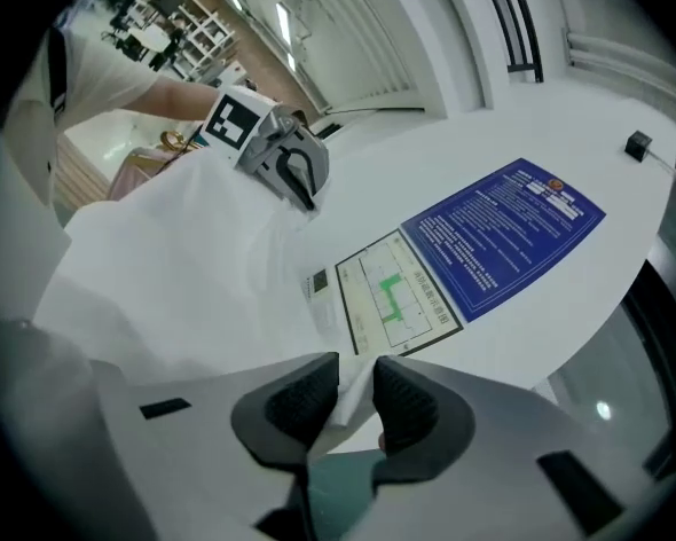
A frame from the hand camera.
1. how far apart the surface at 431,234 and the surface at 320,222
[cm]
46.0
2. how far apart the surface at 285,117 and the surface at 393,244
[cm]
35.2
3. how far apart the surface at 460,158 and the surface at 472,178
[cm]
14.3
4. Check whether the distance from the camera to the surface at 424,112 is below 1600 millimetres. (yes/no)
Yes.
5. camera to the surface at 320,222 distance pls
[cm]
70.7
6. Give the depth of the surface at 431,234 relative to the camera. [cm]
37.3
